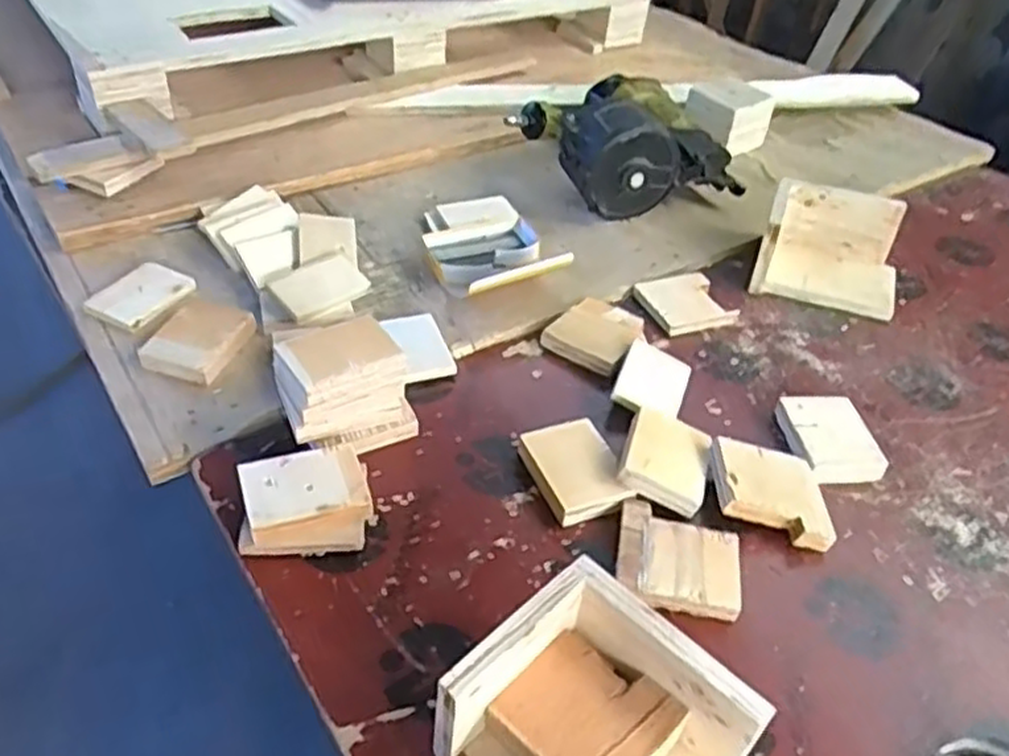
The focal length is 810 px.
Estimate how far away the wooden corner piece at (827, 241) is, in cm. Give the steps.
Endpoints: (759, 247), (896, 275)
Physical size ≈ 16.2 cm
Size in the image = √((896 − 759)² + (275 − 247)²) = 140 px
Distance from the camera = focal length × physical size ÷ size in the image = 810 × 16.2 ÷ 140 = 93.7 cm
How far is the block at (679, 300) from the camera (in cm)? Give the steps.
Endpoints: (633, 287), (739, 315)
Physical size ≈ 12.2 cm
Size in the image = √((739 − 633)² + (315 − 287)²) = 110 px
Distance from the camera = focal length × physical size ÷ size in the image = 810 × 12.2 ÷ 110 = 89.8 cm
